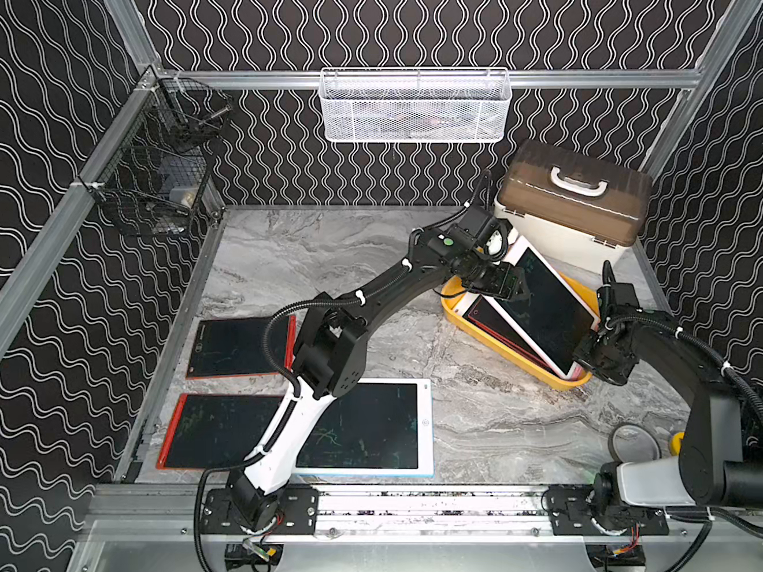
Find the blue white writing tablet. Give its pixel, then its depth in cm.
(386, 427), 85.5 cm
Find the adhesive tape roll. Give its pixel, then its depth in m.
(628, 441), 0.835 m
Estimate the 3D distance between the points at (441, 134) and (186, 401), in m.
0.764
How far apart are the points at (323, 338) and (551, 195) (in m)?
0.624
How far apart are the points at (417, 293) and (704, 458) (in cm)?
39.0
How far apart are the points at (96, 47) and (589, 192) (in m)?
1.018
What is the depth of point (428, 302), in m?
1.033
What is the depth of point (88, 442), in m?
0.764
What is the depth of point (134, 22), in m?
0.843
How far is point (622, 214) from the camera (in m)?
0.928
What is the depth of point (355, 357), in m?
0.549
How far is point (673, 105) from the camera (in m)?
1.010
